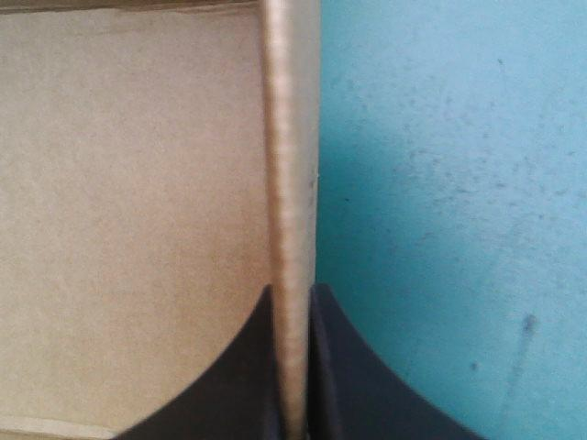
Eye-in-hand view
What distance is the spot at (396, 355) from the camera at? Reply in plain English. I'd say 26.5 centimeters.
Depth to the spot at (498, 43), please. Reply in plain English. The spot at (498, 43) sits about 25.2 centimeters away.
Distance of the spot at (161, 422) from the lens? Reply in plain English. Roughly 6.3 centimeters from the viewpoint.
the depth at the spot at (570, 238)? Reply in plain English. About 24.1 centimeters from the camera.
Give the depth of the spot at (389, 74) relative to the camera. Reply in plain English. The camera is 26.8 centimeters from the spot at (389, 74).
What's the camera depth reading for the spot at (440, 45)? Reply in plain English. Depth: 26.0 centimeters.
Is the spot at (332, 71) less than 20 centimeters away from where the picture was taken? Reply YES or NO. NO
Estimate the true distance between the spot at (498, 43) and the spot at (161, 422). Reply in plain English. approx 25.8 centimeters
